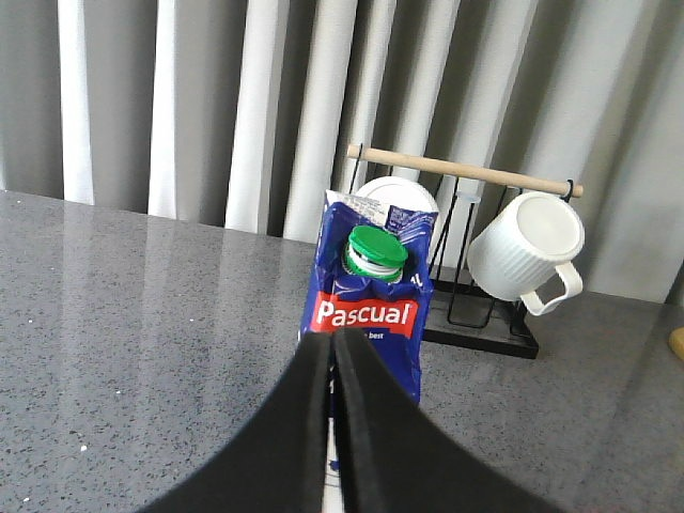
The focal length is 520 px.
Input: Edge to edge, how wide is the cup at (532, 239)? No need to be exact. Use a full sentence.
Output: Width-wise, the cup at (532, 239) comes in at 11 centimeters.
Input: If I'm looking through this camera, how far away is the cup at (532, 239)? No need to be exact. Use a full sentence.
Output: The distance from the camera to the cup at (532, 239) is 48 centimeters.
